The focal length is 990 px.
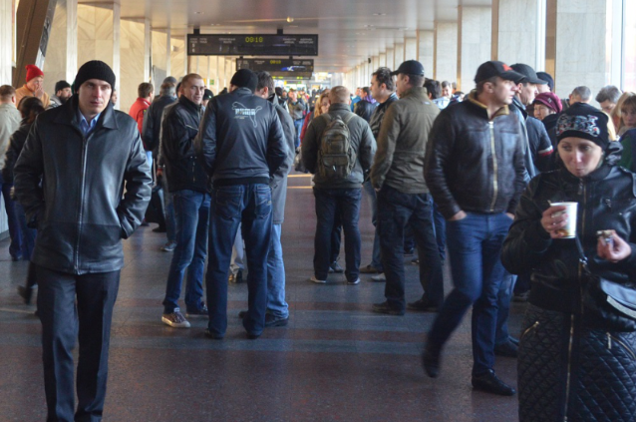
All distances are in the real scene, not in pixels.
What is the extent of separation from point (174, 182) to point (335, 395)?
2.62 metres

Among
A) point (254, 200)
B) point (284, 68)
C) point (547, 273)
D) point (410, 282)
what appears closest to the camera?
point (547, 273)

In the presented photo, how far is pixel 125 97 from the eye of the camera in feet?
86.7

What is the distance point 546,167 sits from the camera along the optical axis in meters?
7.32

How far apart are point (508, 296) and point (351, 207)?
8.91 ft

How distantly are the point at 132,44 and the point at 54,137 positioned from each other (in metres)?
22.5

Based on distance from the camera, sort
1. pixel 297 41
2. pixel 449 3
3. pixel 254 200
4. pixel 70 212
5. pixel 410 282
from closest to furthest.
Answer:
pixel 70 212 < pixel 254 200 < pixel 410 282 < pixel 449 3 < pixel 297 41

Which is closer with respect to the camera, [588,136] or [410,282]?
[588,136]

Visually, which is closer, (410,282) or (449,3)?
(410,282)

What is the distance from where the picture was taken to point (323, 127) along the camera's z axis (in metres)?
9.12

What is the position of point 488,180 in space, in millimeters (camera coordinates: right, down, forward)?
(987, -185, 5887)

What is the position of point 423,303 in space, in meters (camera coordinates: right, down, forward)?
(0.85, 0.75, 8.31)

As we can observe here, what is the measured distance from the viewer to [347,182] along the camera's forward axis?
8.97 m

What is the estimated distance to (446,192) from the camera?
5.93m

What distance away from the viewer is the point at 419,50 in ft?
102

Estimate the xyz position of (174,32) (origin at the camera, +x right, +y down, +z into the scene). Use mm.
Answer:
(-4747, -5933, 32365)

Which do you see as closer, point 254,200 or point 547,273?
point 547,273

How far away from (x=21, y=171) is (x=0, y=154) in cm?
534

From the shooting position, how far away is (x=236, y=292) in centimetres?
885

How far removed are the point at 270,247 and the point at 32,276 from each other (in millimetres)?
2268

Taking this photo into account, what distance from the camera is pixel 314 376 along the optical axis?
6073mm

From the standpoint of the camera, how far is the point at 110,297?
4.77m

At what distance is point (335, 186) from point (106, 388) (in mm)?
4114
